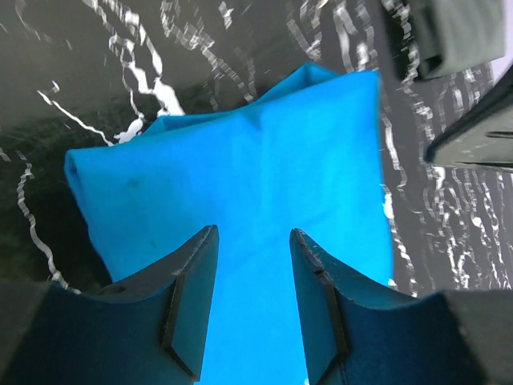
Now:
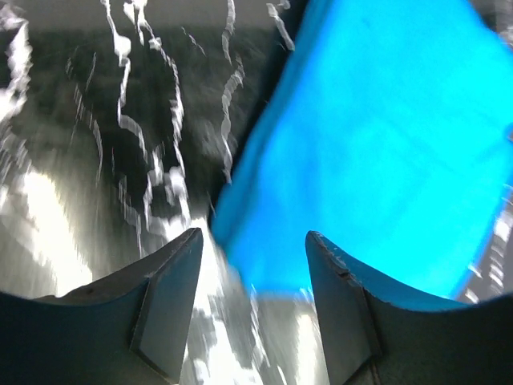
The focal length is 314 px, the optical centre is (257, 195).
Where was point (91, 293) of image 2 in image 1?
on the gripper
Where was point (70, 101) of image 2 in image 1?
out of view
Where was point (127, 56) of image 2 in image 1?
out of view
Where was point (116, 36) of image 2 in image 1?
out of view
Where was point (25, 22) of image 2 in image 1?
out of view
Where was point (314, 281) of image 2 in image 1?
on the gripper
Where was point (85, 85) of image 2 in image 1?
out of view
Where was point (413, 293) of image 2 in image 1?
on the gripper
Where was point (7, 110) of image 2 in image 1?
out of view
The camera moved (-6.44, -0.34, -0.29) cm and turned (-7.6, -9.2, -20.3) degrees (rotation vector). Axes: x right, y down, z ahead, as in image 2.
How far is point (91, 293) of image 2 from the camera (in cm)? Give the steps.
Match in image 1: it moves with the camera, so can't triangulate
Depth by eye ≈ 6.9 cm
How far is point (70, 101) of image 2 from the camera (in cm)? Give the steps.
Match in image 1: out of view, so can't triangulate
Depth by eye ≈ 14.0 cm
